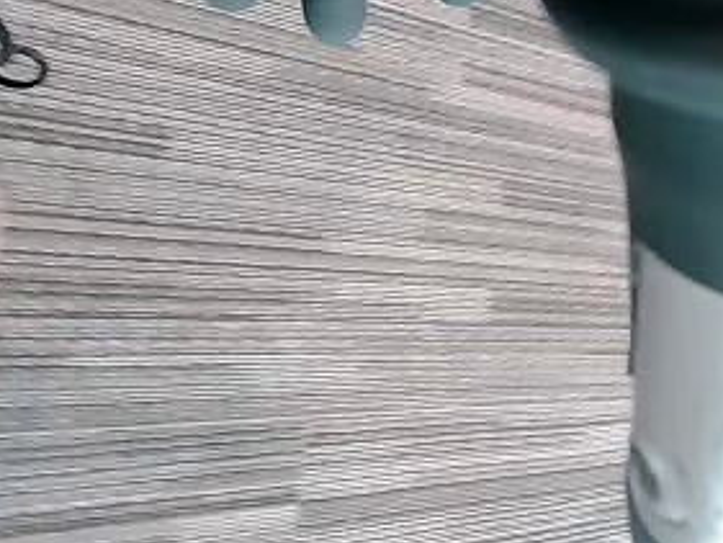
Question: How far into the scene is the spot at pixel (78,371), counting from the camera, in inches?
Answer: 23.9 inches

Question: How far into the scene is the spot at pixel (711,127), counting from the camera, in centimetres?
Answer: 5.6 centimetres

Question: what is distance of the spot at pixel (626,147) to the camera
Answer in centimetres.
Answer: 6.8 centimetres

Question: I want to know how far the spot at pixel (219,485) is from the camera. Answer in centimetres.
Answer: 66.9 centimetres

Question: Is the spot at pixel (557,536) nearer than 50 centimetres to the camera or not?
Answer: no

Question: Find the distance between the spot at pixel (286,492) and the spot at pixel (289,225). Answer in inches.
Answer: 8.9 inches

